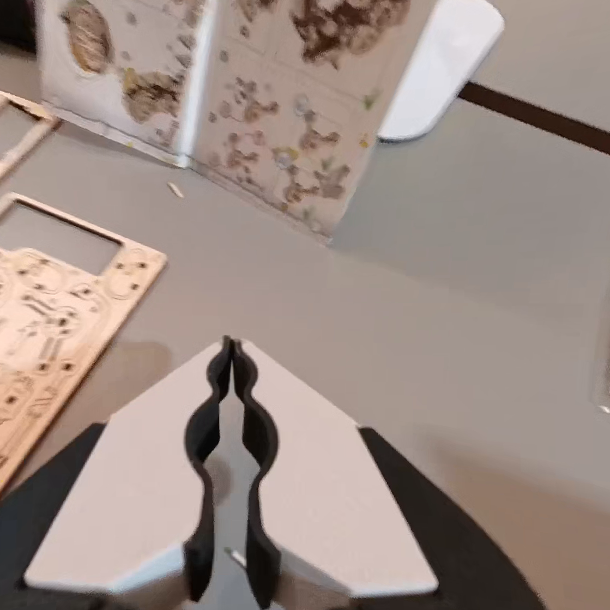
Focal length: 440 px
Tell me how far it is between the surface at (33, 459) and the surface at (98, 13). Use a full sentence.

The vector from the surface at (33, 459) to the surface at (98, 13) has a length of 0.198 meters.

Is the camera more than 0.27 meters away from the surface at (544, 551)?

no

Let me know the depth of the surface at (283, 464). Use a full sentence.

The camera sees the surface at (283, 464) at a depth of 0.081 meters.

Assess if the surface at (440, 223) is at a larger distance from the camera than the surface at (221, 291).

yes

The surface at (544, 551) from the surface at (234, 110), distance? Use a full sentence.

As the crow flies, the surface at (544, 551) to the surface at (234, 110) is 0.218 meters.

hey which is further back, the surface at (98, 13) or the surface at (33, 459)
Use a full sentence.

Between the surface at (33, 459) and the surface at (98, 13), the one that lies farther from the camera is the surface at (98, 13).

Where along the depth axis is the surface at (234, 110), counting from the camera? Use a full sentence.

The distance from the camera to the surface at (234, 110) is 0.218 meters.

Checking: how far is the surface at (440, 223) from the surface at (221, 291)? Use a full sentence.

distance from the surface at (440, 223) to the surface at (221, 291) is roughly 0.115 meters

